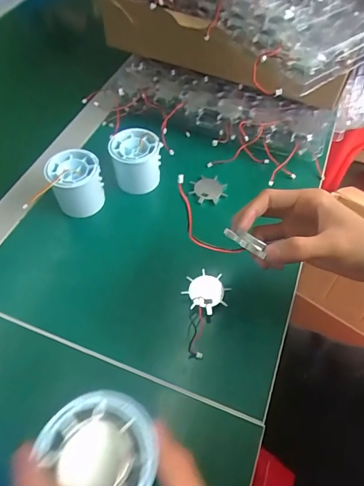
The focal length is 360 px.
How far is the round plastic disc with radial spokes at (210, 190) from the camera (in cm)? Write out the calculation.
Edges: (189, 193), (226, 194)
Real size: about 4.3 cm
Size in the image = sqrt((226 - 189)^2 + (194 - 193)^2) = 37 px
Distance = focal length * real size / size in the image = 360 * 4.3 / 37 = 41.8 cm
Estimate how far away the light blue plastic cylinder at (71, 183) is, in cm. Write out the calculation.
Edges: (75, 148), (75, 218)
Real size: about 7.6 cm
Size in the image = 218 - 148 = 70 px
Distance = focal length * real size / size in the image = 360 * 7.6 / 70 = 39.1 cm
